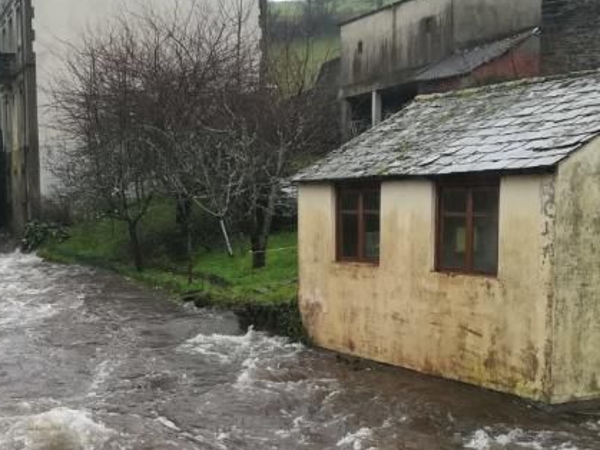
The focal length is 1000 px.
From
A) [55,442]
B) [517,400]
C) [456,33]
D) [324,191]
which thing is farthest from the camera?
[456,33]

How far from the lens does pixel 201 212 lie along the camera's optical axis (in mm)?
30396

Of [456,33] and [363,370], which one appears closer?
[363,370]

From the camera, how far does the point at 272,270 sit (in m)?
24.6

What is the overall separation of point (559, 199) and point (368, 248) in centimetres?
424

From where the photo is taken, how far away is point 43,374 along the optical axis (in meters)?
15.2

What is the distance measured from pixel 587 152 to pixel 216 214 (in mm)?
13964

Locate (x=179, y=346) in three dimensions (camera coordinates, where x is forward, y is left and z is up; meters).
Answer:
(18.11, 2.21, -2.22)

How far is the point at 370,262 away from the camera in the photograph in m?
16.9

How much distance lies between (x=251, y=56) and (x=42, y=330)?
15.9 meters

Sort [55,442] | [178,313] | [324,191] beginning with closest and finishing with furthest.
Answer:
[55,442]
[324,191]
[178,313]

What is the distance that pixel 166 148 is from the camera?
1075 inches

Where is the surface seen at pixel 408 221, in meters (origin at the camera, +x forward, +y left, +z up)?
(16.00, -1.69, 0.04)

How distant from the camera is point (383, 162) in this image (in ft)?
55.5

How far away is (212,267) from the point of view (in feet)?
86.7

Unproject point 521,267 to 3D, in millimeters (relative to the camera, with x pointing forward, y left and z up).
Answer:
(14021, -3007, -600)

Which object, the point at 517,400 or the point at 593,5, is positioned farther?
the point at 593,5

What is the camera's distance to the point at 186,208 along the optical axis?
27766 mm

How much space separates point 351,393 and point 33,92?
2402 cm

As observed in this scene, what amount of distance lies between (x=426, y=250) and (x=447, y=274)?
1.98 ft

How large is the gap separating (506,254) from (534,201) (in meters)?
0.91

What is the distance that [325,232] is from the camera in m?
18.0

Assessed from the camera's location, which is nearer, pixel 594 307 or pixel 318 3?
pixel 594 307
